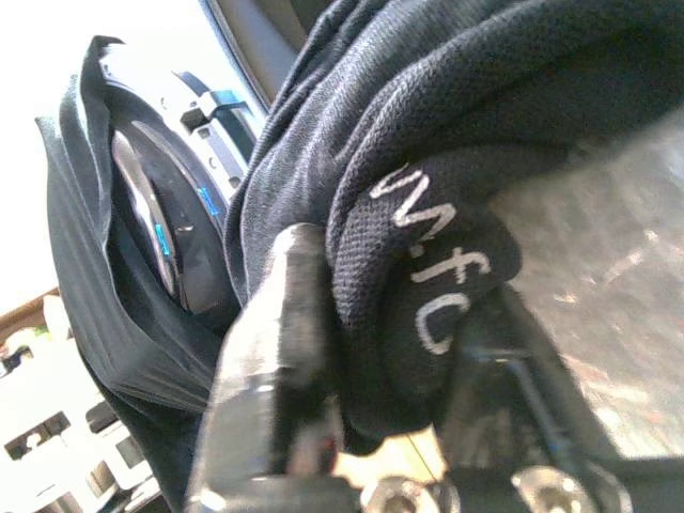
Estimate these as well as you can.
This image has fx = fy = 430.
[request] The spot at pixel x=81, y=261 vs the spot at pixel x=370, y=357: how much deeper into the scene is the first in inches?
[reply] 16 inches more distance.
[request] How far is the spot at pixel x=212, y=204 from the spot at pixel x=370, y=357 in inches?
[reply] About 14 inches.
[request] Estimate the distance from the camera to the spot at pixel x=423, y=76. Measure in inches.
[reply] 2 inches, roughly.
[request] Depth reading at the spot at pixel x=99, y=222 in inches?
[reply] Depth: 16 inches.
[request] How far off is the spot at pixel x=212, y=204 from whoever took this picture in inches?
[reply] Depth: 15 inches.
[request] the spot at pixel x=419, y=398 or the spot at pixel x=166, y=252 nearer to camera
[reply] The spot at pixel x=419, y=398.
